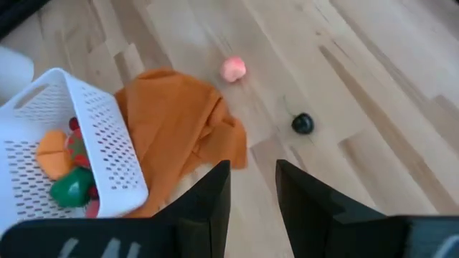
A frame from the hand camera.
The pale pink ball at [233, 71]: how wide?
A: 1.2 inches B: 5.5 inches C: 3.4 inches D: 2.0 inches
A
How wide do my fingers need to spread to hold the dark cherry at [303, 122], in inches?
0.9 inches.
What's the range from the camera to the dark cherry at [303, 122]?
A: 10.1 inches B: 18.5 inches
A
